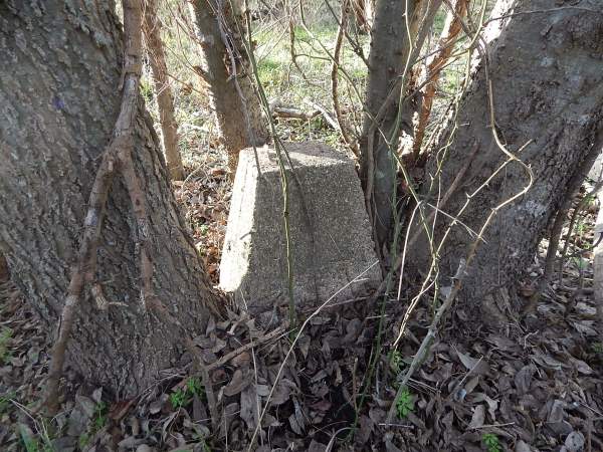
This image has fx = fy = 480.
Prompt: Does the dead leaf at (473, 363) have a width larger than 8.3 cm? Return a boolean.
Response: False

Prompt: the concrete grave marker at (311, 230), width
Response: 39.3 cm

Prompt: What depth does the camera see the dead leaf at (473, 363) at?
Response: Roughly 105.1 cm from the viewpoint.

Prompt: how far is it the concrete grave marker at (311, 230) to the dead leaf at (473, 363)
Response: Around 46.5 cm.

